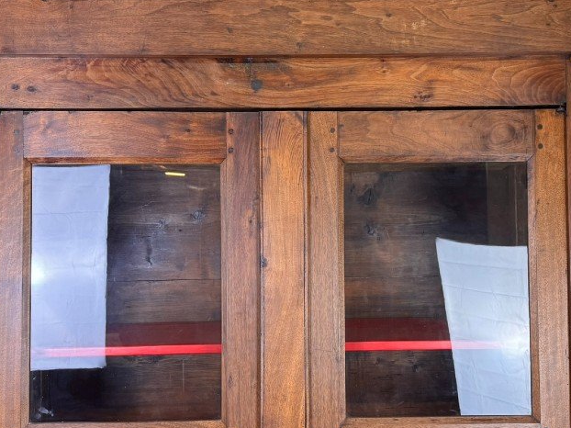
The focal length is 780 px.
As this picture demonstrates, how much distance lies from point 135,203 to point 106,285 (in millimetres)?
161

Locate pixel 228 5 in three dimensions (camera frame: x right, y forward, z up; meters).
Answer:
(-0.11, 1.42, 0.38)

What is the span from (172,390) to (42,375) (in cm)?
24

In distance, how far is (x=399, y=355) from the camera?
145 cm

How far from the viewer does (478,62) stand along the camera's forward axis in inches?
56.4

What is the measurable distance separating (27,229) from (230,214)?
0.37m

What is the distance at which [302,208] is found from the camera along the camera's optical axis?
1418mm

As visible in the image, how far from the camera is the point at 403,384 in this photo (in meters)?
1.45

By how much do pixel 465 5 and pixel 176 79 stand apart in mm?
552

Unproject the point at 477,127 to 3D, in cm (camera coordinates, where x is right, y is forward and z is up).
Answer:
(36, 143, 16)

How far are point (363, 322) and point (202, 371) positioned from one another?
0.31 meters

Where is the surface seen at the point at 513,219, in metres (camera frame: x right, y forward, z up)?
(0.42, 1.44, -0.01)

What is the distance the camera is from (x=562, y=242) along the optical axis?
142 cm

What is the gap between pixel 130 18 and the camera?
4.66ft

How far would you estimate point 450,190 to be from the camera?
145 centimetres

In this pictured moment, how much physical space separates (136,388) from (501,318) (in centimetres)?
69

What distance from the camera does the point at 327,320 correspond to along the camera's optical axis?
1423mm

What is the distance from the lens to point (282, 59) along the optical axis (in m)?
1.43
